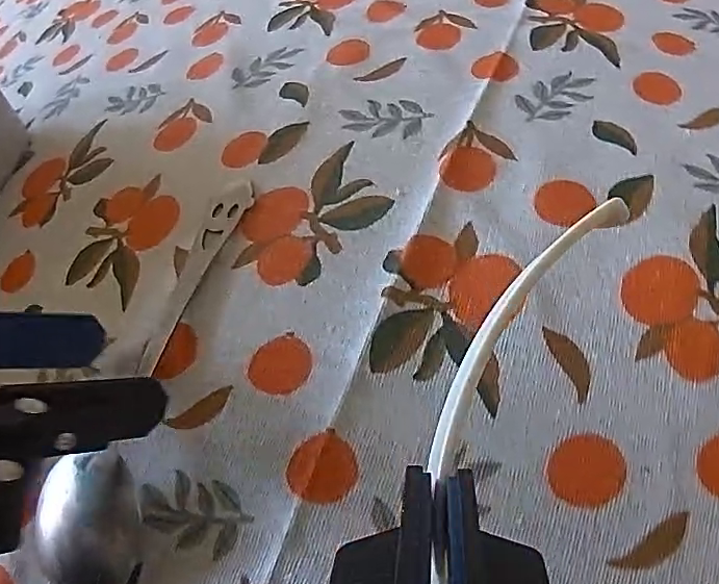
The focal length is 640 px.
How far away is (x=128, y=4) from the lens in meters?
0.384

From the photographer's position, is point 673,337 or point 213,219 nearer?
point 673,337

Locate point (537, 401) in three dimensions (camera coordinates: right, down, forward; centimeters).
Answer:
(4.9, 3.0, 17.2)

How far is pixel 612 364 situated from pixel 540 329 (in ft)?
0.079

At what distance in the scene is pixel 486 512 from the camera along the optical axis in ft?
0.519

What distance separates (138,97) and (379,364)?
20.9 centimetres

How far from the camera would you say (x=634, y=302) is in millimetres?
182

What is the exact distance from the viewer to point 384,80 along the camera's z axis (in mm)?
268

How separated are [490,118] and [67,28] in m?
0.323

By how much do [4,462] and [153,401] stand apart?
6.5 centimetres

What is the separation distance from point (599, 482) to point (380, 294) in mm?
90

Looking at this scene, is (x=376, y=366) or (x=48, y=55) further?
(x=48, y=55)

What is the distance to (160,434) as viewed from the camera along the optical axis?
0.193 m

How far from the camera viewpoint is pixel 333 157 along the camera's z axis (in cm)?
24.6

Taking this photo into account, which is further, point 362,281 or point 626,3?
point 626,3

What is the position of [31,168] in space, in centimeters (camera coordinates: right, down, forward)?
(-17.2, -6.6, 29.9)

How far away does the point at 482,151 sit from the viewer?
0.757 ft

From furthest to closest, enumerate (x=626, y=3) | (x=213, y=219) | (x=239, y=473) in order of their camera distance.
1. (x=626, y=3)
2. (x=213, y=219)
3. (x=239, y=473)

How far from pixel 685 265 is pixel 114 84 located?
29.4 cm

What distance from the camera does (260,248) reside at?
0.745 ft

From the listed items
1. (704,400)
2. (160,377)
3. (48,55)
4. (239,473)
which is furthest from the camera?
(48,55)

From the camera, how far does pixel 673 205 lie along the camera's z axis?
19.9 centimetres

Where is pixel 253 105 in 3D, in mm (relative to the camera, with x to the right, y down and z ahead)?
(-49, -83, 278)
